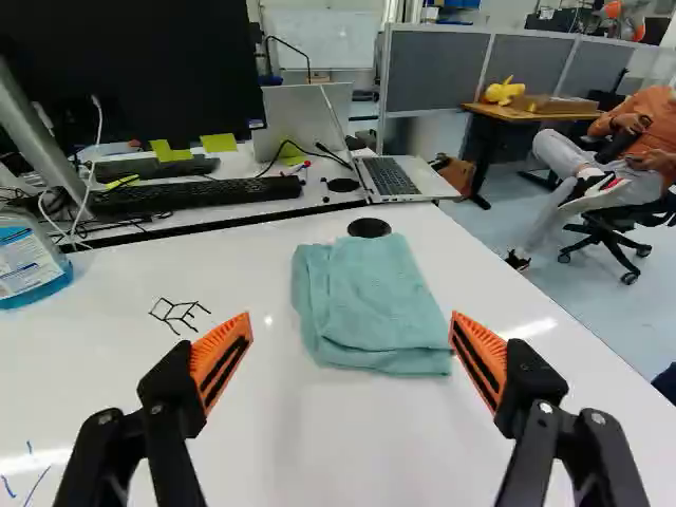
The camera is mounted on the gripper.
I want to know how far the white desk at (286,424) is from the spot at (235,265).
roughly 27.9 cm
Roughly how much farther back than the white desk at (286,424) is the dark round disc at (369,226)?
roughly 28.4 cm
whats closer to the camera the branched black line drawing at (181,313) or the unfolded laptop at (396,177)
the branched black line drawing
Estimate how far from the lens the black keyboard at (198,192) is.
roughly 58.1 cm
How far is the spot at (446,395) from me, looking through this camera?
roughly 26.3 cm
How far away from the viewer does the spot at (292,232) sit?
roughly 51.3 cm
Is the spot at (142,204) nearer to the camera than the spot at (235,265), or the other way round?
the spot at (235,265)
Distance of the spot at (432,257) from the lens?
roughly 45.1 cm
